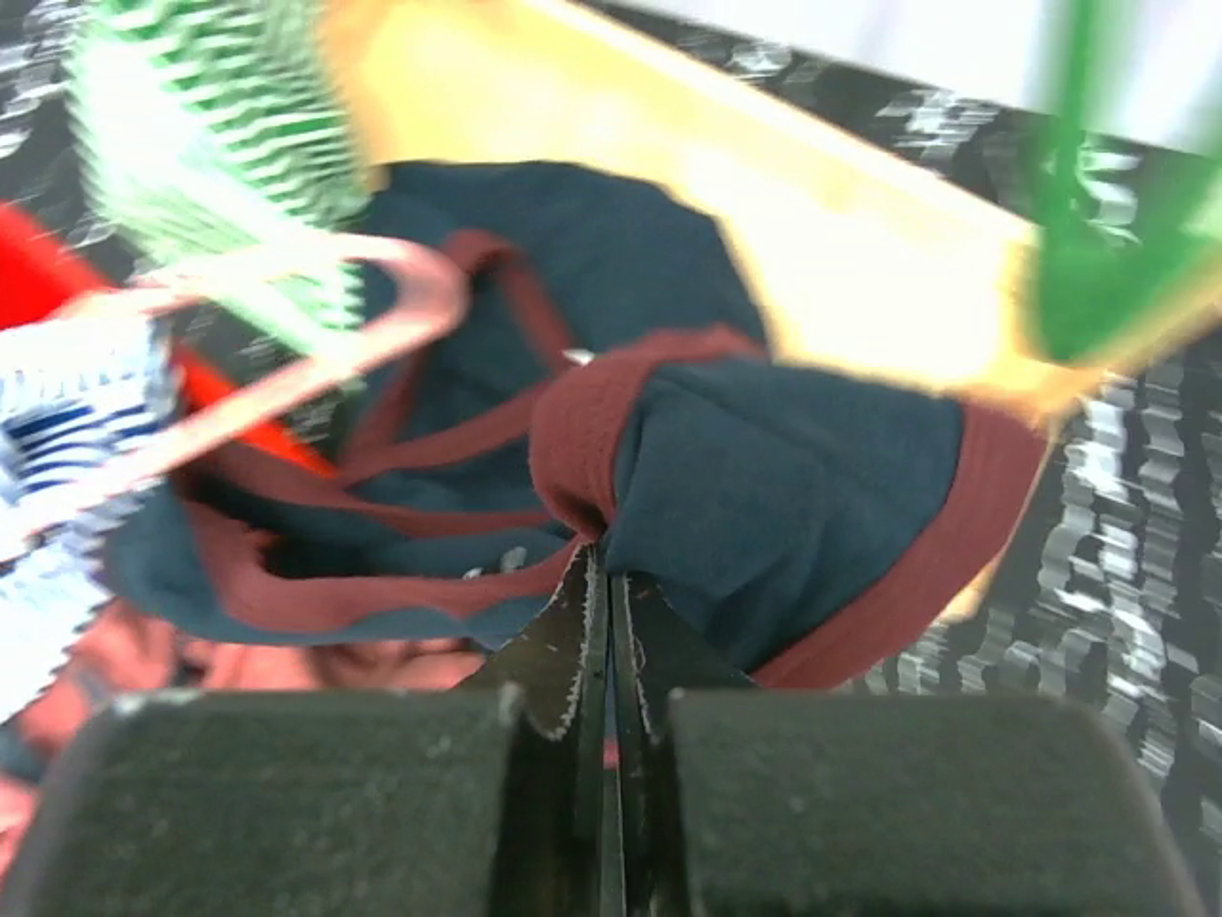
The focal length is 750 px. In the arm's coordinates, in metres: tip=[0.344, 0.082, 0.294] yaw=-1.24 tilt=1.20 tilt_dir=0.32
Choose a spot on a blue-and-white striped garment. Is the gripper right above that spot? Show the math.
Blue-and-white striped garment: pixel (86, 383)
Going straight down, the gripper lands at: (609, 564)
Error right in the image: about -0.238 m
Error up in the image: about 0.118 m
Image right, in the arm's axes = (cos(yaw), sin(yaw)) = (cos(-1.24), sin(-1.24)) = (0.325, -0.946)
Image up, in the arm's axes = (-sin(yaw), cos(yaw)) = (0.946, 0.325)
Move = error right * image right + error up * image up = -0.238 * (0.325, -0.946) + 0.118 * (0.946, 0.325) = (0.034, 0.263) m
Goal = tip + move = (0.344, 0.082) + (0.034, 0.263) = (0.378, 0.345) m
Length of the move = sqrt(0.034^2 + 0.263^2) = 0.265 m
Lined up (within 0.02 m)? 0.265 >= 0.02, so no
